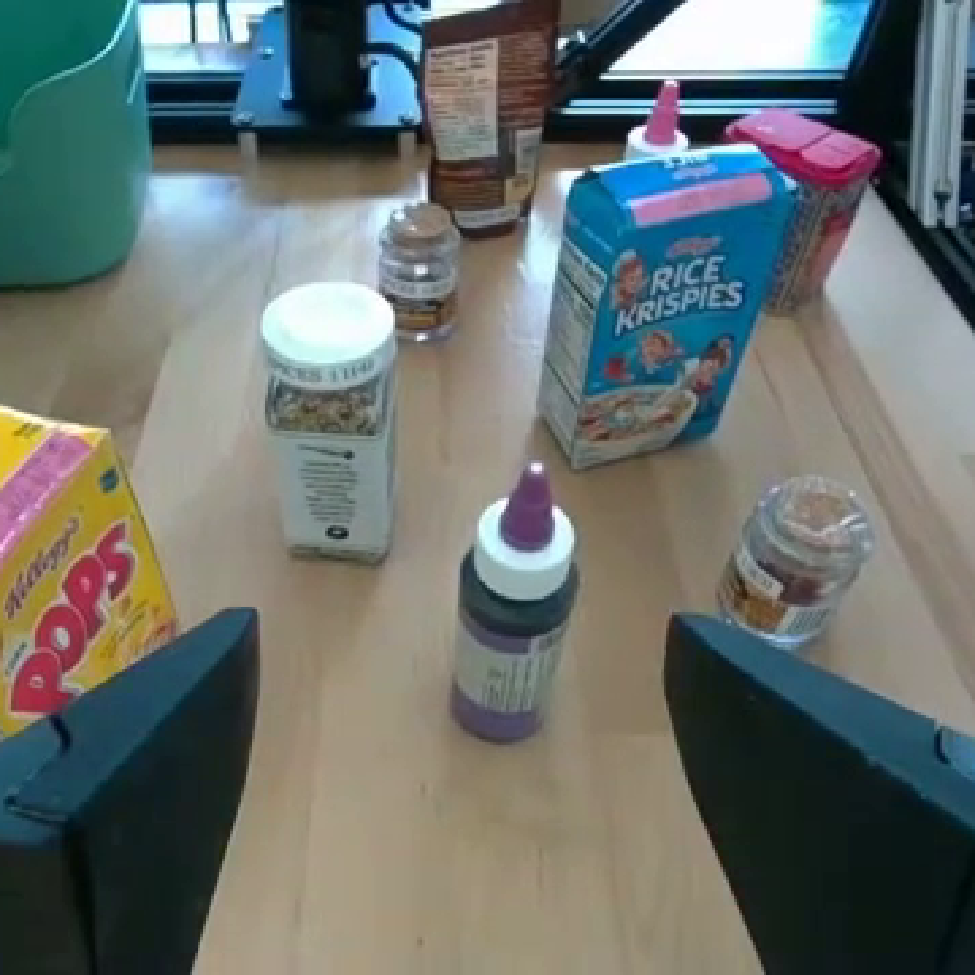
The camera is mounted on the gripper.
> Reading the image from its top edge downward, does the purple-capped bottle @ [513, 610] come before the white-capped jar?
No
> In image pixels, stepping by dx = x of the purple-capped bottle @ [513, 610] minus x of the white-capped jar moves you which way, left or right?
Right
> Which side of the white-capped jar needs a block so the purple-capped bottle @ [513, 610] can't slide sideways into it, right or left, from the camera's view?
Right
